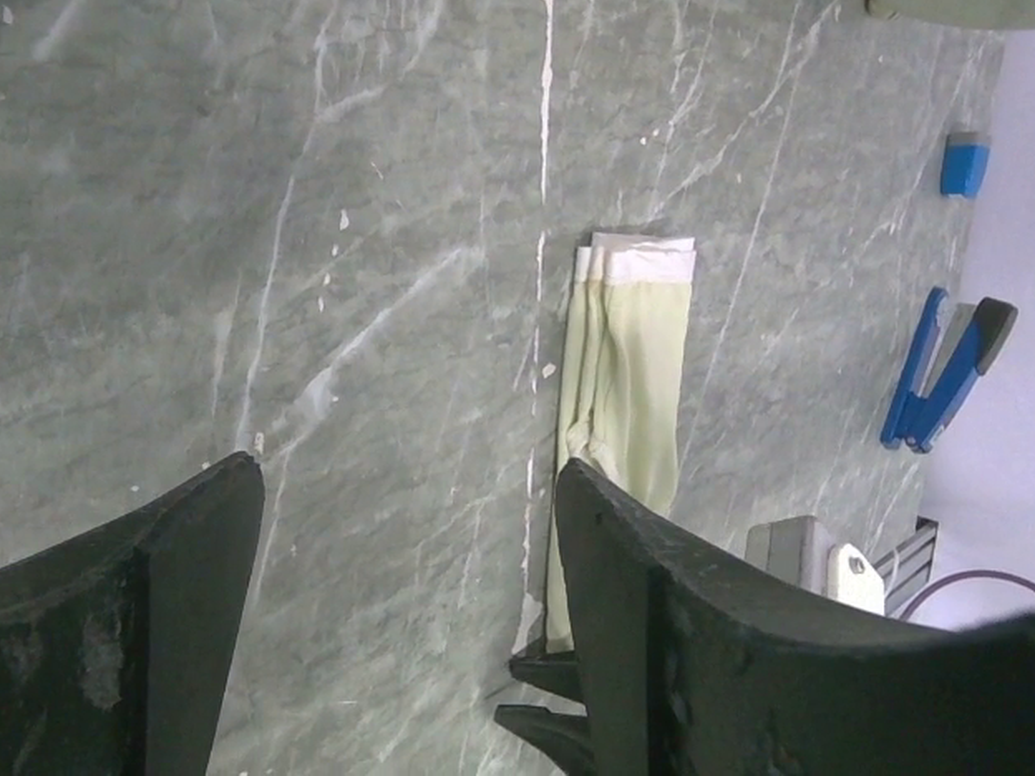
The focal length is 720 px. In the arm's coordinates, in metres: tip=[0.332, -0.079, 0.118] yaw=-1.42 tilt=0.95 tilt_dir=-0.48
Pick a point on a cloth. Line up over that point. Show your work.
Cloth: pixel (634, 271)
Going straight down, the gripper lands at: (206, 389)
Error right in the picture ≈ 0.203 m
Error up in the picture ≈ 0.038 m
Picture right, in the arm's axes = (cos(yaw), sin(yaw)) = (cos(-1.42), sin(-1.42)) = (0.150, -0.989)
Picture up, in the arm's axes = (-sin(yaw), cos(yaw)) = (0.989, 0.150)
Move = error right · picture right + error up · picture up = 0.203 · (0.150, -0.989) + 0.038 · (0.989, 0.150) = (0.068, -0.195) m
New position = tip + move = (0.332, -0.079) + (0.068, -0.195) = (0.400, -0.274) m
Length of the move = √(0.068² + (-0.195)²) = 0.207 m
Lined up before the move (within 0.02 m)? 0.207 ≥ 0.02, so no
